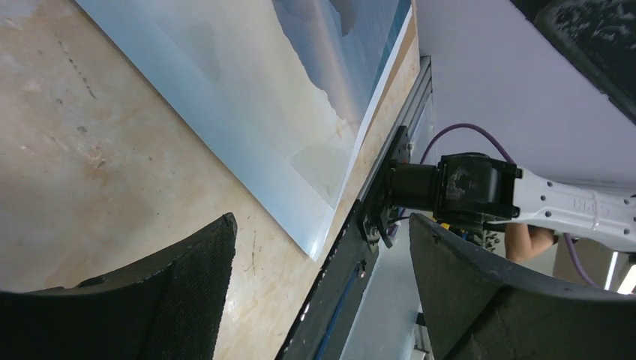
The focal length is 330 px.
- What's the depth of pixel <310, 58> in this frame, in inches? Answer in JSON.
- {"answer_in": 9.9}
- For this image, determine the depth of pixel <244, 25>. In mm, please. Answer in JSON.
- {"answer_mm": 187}
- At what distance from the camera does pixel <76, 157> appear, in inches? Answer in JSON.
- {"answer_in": 4.8}
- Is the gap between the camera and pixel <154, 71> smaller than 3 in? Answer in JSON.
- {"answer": false}
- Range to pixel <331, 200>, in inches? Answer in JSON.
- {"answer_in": 12.2}
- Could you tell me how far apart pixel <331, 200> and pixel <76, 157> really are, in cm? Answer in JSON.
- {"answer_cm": 21.5}
